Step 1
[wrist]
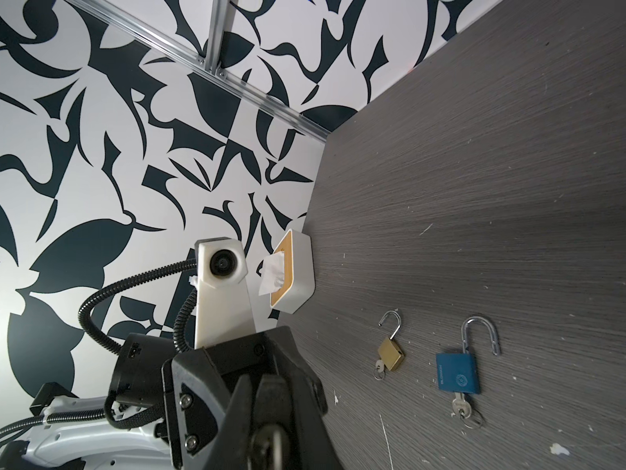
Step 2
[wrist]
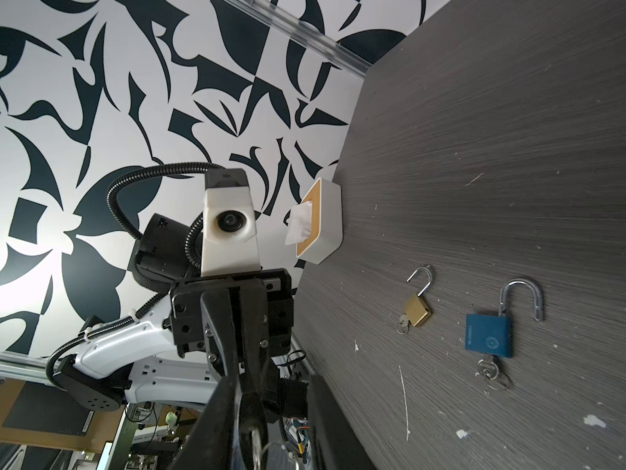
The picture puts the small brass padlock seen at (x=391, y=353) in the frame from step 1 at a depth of 15 in.
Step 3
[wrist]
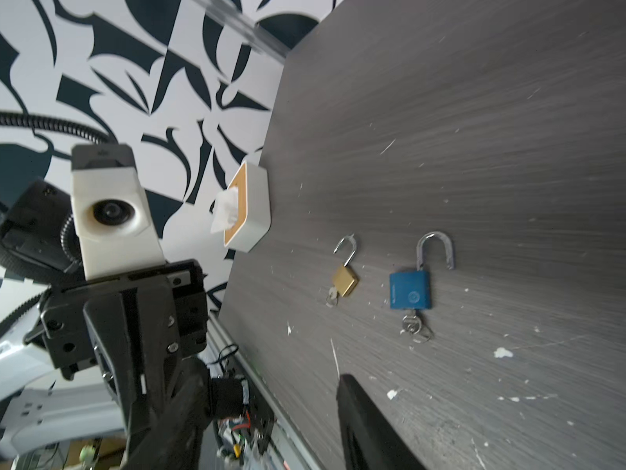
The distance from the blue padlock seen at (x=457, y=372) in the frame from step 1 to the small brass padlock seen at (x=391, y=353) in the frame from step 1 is 4 in.
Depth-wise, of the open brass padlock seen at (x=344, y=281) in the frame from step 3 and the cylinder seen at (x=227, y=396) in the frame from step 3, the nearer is the open brass padlock.
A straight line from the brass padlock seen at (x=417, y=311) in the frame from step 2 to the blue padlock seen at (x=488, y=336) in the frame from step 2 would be 4 in long.
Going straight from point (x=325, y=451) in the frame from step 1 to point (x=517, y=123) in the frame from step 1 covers 16 in.
